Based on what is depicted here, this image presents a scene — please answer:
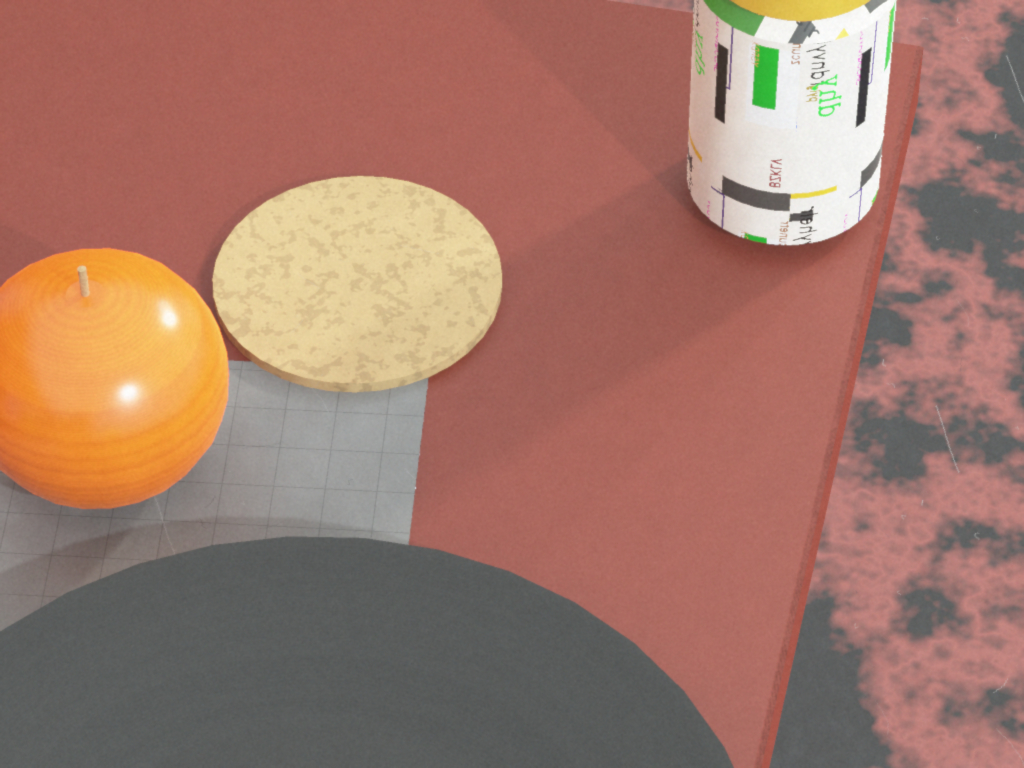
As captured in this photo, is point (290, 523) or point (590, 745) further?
point (290, 523)

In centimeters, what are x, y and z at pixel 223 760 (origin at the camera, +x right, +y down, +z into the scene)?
(-8.0, 10.5, 99.7)

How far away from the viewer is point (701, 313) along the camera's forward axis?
1119mm

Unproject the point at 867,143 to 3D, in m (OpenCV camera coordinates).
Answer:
(0.110, -0.075, 1.113)

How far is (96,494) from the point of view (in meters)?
1.034

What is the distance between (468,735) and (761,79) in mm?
224

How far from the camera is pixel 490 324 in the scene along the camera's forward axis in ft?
3.657

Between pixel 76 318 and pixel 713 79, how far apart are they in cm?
21.3

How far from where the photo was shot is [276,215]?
114.2cm

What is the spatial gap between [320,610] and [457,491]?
7.2cm

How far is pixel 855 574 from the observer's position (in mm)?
1926

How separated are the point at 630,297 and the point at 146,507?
0.169m

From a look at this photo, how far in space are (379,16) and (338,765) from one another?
31.7 centimetres

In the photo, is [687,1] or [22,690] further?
[687,1]

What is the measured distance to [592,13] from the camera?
121.4cm

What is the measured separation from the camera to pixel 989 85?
2.185 m

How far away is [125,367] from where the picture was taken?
40.02 inches

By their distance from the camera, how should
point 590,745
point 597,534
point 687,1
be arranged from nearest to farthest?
point 590,745 < point 597,534 < point 687,1

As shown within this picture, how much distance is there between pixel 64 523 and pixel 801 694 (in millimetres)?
866

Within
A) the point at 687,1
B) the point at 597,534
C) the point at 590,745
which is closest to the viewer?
the point at 590,745

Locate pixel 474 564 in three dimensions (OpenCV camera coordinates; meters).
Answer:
(-0.011, 0.051, 1.020)

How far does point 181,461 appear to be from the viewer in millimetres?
1038
